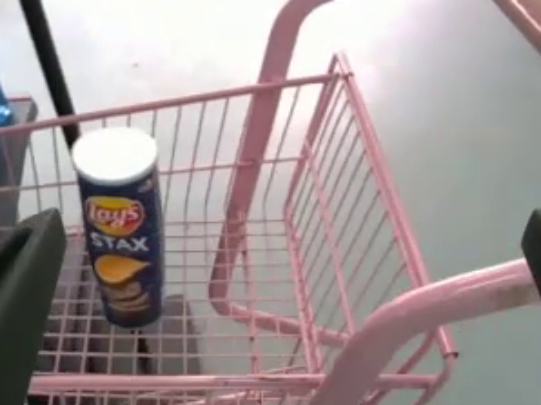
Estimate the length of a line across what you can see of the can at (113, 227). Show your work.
Actual size ≈ 6.4 cm
Edge pixels: (86, 230), (162, 224)
Size in the image = √((162 − 86)² + (230 − 224)²) = 76 px
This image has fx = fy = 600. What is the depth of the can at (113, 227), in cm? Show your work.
Distance from the camera = focal length × actual size / size in the image = 600 × 6.4 / 76 = 50.5 cm
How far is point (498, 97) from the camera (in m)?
1.879
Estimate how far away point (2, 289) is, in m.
0.098
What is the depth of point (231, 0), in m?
2.526
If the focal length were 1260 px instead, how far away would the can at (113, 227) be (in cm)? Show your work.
Distance from the camera = focal length × actual size / size in the image = 1260 × 6.4 / 76 = 106.1 cm
